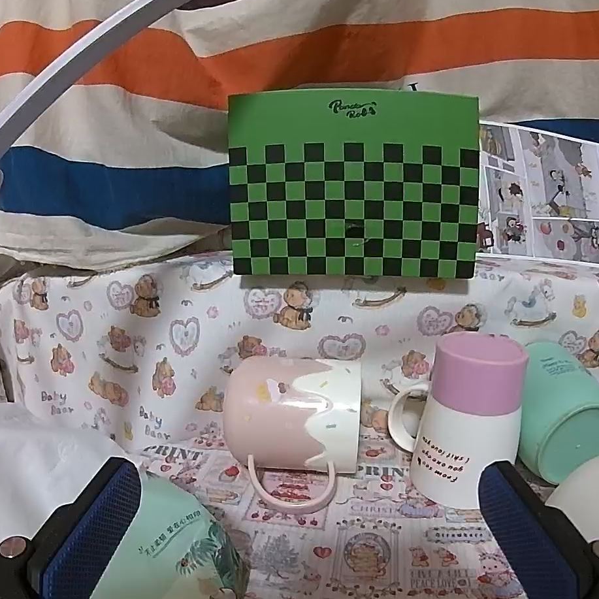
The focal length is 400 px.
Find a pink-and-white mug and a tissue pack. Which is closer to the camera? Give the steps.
Pink-and-white mug: pixel (292, 411), depth ≈ 25.6 cm
Tissue pack: pixel (172, 585), depth ≈ 15.1 cm
Depths: 15.1 < 25.6
Closer: tissue pack
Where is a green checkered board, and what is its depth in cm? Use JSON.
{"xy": [368, 187], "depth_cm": 25.1}
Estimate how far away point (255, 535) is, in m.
0.23
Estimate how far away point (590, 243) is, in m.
0.35
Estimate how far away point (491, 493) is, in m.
0.10
